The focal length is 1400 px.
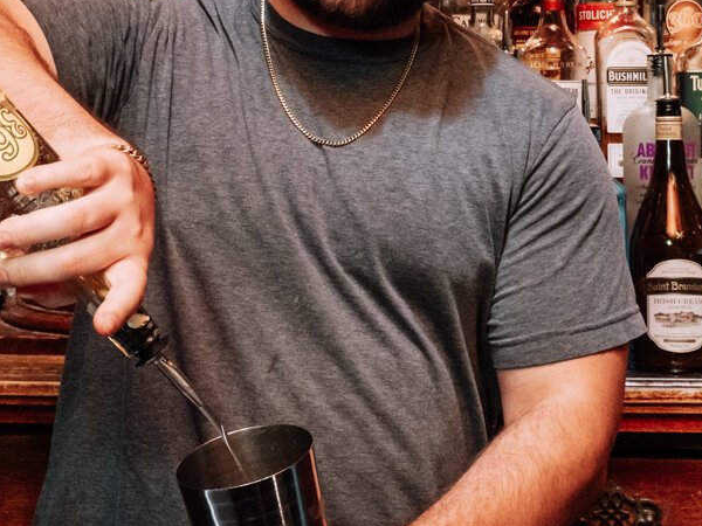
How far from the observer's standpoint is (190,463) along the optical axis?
0.82m

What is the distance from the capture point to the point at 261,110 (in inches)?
58.7

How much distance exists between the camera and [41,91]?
118 centimetres

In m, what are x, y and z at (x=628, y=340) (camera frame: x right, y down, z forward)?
(0.29, 0.08, 1.46)

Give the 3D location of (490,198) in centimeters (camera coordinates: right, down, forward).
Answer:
(15, -7, 147)

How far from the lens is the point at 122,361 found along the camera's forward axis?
146 centimetres

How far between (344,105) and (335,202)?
0.12 metres

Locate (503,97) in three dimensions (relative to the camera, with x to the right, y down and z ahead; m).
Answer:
(0.17, -0.18, 1.53)

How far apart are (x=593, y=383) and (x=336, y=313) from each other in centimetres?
27

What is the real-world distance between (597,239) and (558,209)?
0.05 meters

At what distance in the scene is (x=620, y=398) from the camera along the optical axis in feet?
4.82

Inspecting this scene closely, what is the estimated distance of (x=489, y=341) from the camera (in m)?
1.49

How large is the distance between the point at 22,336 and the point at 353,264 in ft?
1.81

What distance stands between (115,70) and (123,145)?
1.51 ft

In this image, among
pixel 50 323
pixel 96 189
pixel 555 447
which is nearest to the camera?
pixel 96 189

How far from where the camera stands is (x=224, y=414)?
1.44 metres

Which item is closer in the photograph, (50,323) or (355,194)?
(355,194)

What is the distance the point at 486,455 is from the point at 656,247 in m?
0.56

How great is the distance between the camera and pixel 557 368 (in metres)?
1.44

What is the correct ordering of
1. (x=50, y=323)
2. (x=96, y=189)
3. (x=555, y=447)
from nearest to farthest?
1. (x=96, y=189)
2. (x=555, y=447)
3. (x=50, y=323)

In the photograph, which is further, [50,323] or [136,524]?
[50,323]

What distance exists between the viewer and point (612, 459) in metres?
1.69
